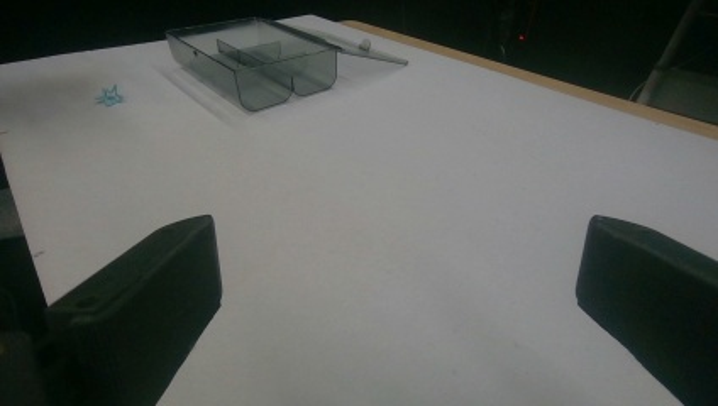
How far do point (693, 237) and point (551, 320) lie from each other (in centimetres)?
14.0

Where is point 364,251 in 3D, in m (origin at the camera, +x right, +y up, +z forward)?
(0.004, -0.030, 0.228)

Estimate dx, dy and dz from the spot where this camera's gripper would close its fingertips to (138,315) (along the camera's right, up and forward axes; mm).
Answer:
(-45, -12, -52)

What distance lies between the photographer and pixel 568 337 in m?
0.18

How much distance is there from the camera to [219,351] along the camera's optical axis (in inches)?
6.86

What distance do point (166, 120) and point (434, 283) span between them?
0.30 m

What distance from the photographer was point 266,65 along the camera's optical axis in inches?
14.07

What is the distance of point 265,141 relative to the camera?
331 millimetres

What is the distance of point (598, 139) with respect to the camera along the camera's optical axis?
0.35 meters

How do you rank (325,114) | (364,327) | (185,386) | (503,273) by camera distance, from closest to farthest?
(185,386), (364,327), (503,273), (325,114)

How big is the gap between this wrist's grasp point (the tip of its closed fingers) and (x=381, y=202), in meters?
0.15

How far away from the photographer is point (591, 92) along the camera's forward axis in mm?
474

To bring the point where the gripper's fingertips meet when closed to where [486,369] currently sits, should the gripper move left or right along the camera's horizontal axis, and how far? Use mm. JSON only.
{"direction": "right", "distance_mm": 51}

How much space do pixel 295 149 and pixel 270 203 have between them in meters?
0.08

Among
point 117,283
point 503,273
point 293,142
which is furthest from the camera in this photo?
point 293,142

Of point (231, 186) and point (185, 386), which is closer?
point (185, 386)

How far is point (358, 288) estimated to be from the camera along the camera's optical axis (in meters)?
0.21

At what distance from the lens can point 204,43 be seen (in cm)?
48.0

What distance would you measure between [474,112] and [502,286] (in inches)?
9.35

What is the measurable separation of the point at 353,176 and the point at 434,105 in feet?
0.54

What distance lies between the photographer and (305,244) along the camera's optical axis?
0.23 metres

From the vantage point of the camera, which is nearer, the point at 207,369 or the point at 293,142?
the point at 207,369

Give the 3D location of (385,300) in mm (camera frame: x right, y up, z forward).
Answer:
(15, -53, 200)

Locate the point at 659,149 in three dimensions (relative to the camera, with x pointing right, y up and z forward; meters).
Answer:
(0.280, 0.049, 0.339)

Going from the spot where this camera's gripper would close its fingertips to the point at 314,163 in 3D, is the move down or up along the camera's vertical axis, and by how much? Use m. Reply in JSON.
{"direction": "up", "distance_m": 0.039}

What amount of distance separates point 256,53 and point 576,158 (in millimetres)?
406

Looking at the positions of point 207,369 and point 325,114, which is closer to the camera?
point 207,369
